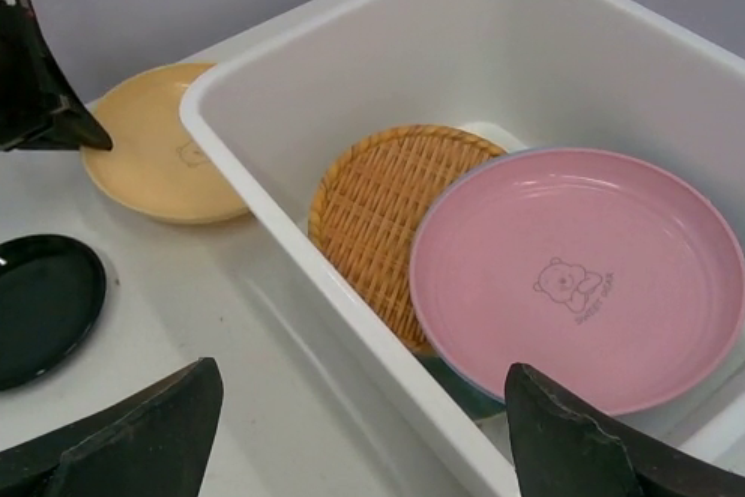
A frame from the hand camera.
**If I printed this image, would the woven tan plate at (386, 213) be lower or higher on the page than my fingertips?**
The woven tan plate at (386, 213) is higher in the image.

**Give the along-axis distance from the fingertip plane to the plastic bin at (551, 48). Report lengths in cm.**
It's 34.2 cm.

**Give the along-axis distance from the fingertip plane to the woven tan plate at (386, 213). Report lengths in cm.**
It's 23.5 cm.

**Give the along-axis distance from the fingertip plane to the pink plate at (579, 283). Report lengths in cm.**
It's 17.0 cm.

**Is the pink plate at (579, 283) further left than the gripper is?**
no

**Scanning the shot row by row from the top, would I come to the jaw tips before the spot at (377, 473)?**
Yes.

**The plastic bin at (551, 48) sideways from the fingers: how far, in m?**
0.126 m to the right, roughly.

